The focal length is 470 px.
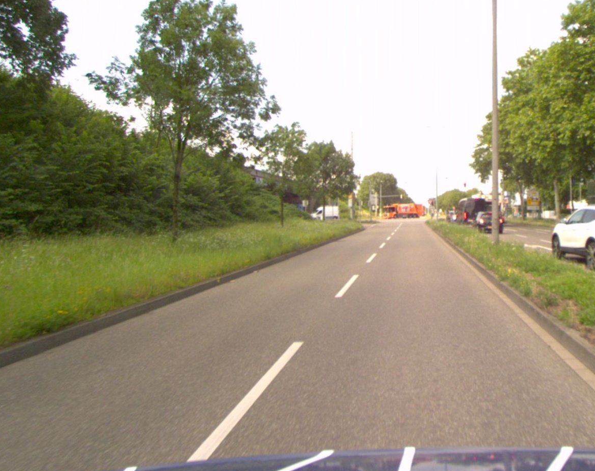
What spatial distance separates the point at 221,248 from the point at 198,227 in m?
4.56

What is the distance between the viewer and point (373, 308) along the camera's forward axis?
26.2 feet

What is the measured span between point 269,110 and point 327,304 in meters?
11.0

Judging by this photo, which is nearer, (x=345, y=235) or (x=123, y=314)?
(x=123, y=314)

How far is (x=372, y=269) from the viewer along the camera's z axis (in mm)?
13312

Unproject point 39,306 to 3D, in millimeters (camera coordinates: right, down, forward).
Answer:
(-3492, 995, 7811)

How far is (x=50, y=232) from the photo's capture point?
1688 centimetres

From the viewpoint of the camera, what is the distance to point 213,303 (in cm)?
988

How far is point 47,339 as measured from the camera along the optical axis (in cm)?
686

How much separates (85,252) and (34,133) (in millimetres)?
8385

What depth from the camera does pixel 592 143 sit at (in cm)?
2499

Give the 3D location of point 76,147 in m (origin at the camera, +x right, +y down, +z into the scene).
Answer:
(-8.03, -3.46, 20.45)

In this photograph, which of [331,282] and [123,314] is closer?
[123,314]

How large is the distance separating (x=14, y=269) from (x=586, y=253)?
41.4ft

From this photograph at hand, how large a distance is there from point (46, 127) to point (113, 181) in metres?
3.16

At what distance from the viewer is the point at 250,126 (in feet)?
60.3

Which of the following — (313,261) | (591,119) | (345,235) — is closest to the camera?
(313,261)

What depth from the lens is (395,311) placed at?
302 inches

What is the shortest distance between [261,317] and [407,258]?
8.90 metres

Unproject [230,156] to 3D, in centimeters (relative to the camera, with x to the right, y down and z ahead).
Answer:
(-225, -300, 1860)

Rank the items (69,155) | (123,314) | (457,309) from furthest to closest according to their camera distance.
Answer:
(69,155) → (123,314) → (457,309)

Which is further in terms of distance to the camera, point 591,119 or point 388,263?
point 591,119

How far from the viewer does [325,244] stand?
2367 cm
